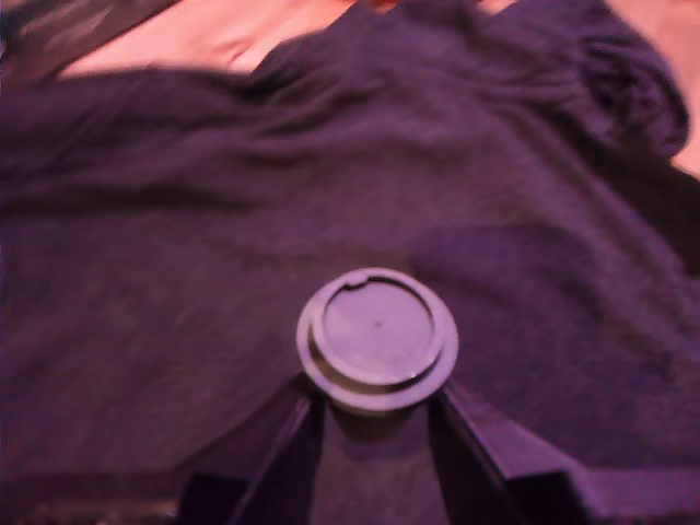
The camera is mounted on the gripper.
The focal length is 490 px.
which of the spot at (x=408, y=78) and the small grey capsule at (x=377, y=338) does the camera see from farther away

The spot at (x=408, y=78)

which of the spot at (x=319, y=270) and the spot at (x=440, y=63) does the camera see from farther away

The spot at (x=440, y=63)

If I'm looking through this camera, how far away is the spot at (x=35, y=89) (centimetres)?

30.1 cm

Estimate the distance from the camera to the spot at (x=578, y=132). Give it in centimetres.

29.9 cm

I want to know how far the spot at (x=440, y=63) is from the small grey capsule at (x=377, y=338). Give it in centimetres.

26.5 cm

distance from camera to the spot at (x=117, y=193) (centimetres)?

29.1 cm

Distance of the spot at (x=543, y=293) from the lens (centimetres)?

26.9 cm

